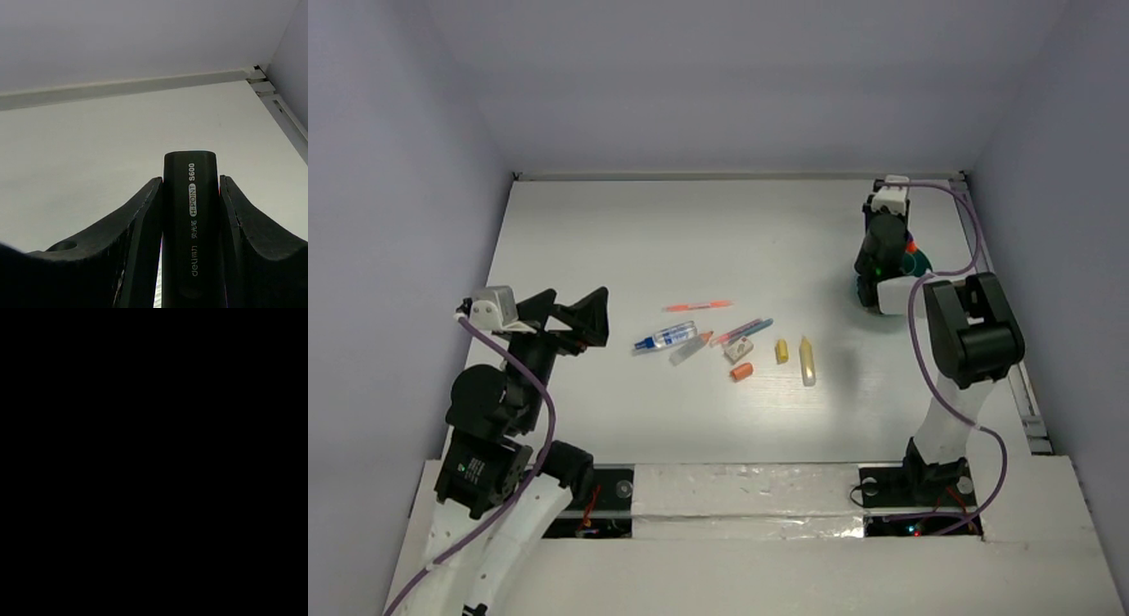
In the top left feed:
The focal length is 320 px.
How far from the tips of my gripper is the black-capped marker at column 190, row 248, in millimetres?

35 millimetres

